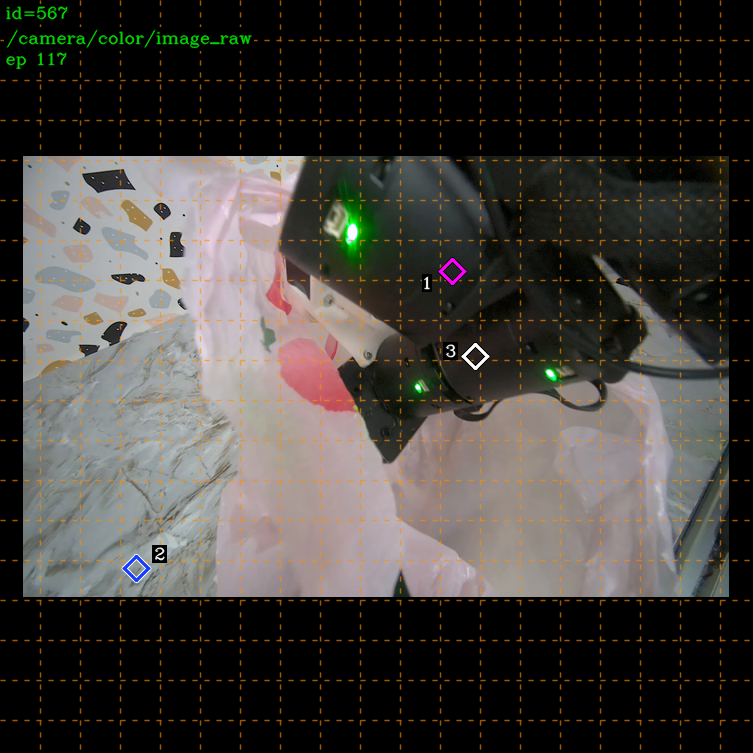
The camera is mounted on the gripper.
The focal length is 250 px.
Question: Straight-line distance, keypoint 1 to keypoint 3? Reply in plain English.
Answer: Straight-line distance, keypoint 1 to keypoint 3: 1.8 inches.

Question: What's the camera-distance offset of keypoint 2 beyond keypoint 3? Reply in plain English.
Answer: The camera's distance to keypoint 2 is greater than its distance to keypoint 3 by 5.5 inches.

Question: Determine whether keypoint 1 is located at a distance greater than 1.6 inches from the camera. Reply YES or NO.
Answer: YES

